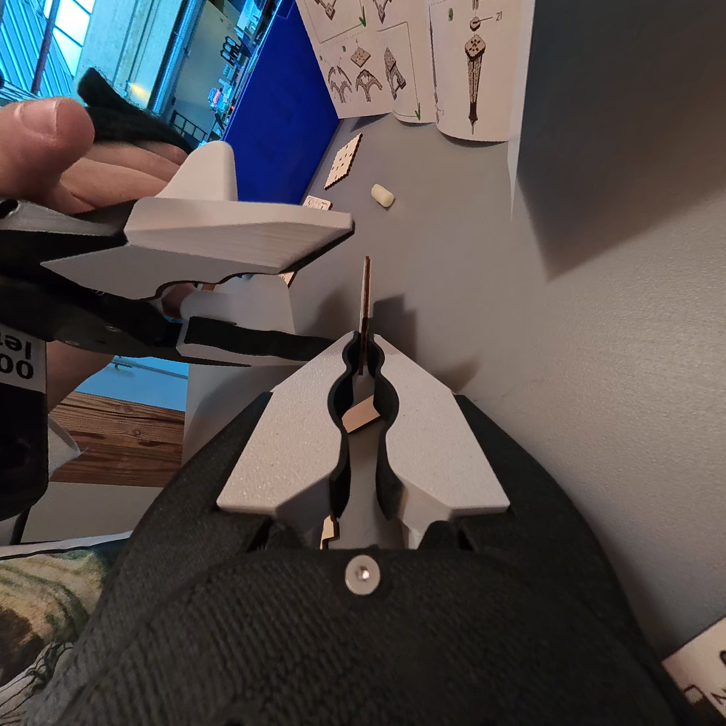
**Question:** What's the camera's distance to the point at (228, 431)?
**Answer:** The depth is 3.2 inches.

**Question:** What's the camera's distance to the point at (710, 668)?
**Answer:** The depth is 2.5 inches.

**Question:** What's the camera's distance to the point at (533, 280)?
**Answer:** The depth is 4.8 inches.

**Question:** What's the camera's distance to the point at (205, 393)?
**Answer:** The depth is 18.9 inches.

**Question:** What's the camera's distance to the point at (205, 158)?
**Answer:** The depth is 4.4 inches.

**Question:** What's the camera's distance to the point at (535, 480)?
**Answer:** The depth is 2.7 inches.

